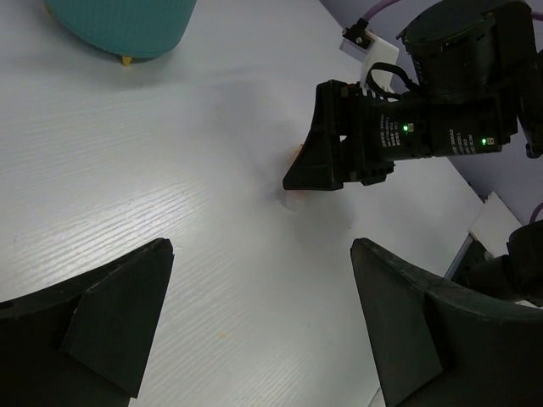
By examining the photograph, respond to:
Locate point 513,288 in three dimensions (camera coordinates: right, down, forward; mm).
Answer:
(304, 102, 416)

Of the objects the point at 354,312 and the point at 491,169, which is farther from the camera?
the point at 491,169

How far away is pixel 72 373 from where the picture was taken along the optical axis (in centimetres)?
7.8

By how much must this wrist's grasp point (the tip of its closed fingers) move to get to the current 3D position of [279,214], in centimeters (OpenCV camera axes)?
(1.2, -1.0, 21.8)

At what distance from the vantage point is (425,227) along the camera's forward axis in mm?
501

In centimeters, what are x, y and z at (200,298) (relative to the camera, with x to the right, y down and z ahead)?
(-6.2, 7.6, 28.0)

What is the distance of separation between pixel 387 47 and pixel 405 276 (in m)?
0.297

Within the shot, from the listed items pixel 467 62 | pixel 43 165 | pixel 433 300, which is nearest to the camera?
pixel 433 300

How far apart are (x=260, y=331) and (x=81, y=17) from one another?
33.0cm

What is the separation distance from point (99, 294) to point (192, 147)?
0.912ft

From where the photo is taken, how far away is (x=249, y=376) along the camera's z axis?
0.270m

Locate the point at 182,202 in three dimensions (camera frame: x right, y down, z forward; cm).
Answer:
(-8.6, -0.6, 31.4)

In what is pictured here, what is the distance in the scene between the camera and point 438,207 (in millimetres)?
548

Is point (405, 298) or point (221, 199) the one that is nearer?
point (405, 298)

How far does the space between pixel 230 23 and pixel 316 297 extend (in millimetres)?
414

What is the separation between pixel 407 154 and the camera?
29.8 cm

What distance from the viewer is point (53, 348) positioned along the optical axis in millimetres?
71

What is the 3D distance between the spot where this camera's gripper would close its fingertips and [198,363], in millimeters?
157

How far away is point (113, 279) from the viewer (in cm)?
9.7

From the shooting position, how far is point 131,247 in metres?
0.270

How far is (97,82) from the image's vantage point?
328mm

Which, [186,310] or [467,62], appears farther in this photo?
[186,310]

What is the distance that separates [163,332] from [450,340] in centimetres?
23.2

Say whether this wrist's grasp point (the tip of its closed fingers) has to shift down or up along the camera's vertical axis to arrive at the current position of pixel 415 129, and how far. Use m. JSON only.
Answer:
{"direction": "up", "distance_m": 0.083}

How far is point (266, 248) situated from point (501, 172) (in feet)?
1.877

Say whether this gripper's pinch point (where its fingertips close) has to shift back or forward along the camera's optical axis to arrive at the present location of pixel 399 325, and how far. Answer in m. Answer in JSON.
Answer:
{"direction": "back", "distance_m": 0.054}

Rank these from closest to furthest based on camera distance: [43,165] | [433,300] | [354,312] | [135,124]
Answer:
1. [433,300]
2. [43,165]
3. [135,124]
4. [354,312]
